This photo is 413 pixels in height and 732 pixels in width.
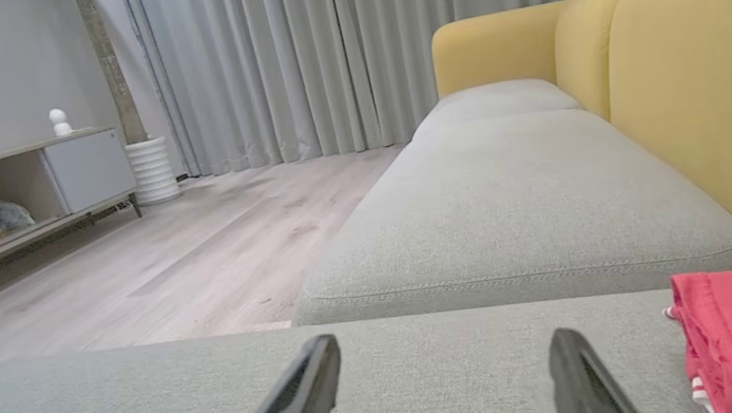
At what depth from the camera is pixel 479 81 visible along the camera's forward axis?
274.3 cm

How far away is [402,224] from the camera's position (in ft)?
2.298

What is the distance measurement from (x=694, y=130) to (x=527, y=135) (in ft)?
1.251

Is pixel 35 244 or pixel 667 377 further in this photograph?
pixel 35 244

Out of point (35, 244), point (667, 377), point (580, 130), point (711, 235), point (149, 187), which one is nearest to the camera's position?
point (667, 377)

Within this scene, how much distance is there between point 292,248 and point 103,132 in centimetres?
151.4

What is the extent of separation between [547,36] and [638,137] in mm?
1592

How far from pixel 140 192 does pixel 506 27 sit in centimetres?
225.6

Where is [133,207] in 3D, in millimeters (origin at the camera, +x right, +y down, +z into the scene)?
(-1306, 24, 3190)

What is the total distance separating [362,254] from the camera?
653 mm

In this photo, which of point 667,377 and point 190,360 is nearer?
point 667,377

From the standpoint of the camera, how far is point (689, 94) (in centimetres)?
80.2

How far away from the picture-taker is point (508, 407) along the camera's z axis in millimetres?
260

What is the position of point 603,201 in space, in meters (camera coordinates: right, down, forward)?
(0.294, -0.009, 0.627)

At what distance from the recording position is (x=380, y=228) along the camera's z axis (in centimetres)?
72.0

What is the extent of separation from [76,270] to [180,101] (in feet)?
6.480

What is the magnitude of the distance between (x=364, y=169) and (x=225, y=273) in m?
1.403

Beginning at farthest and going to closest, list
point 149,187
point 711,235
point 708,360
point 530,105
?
1. point 149,187
2. point 530,105
3. point 711,235
4. point 708,360

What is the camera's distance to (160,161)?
3.378m

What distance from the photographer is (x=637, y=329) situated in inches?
12.36

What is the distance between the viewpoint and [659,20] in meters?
0.961

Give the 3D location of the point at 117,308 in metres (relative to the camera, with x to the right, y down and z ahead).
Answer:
(-0.783, 0.329, 1.727)

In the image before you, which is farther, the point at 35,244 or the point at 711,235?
the point at 35,244
